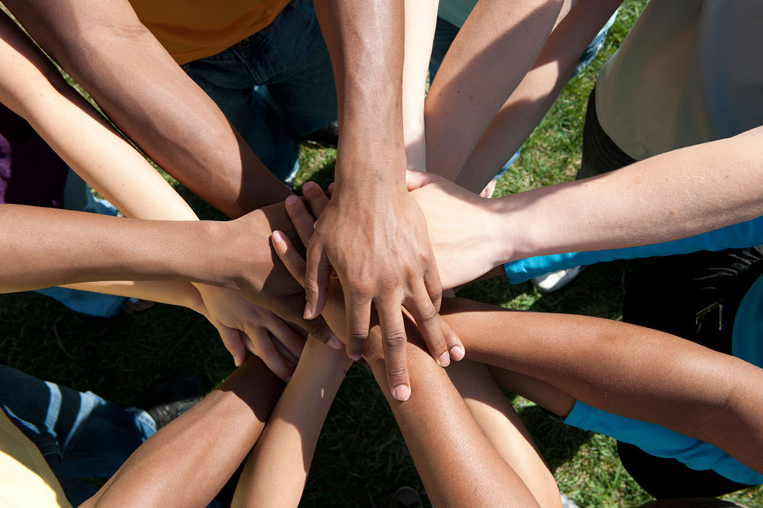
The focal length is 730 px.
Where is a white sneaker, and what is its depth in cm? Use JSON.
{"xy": [556, 279], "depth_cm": 150.9}
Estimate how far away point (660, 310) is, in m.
1.081
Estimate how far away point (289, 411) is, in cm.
99.3
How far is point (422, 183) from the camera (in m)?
0.982
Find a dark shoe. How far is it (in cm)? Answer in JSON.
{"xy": [172, 397], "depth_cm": 146.1}
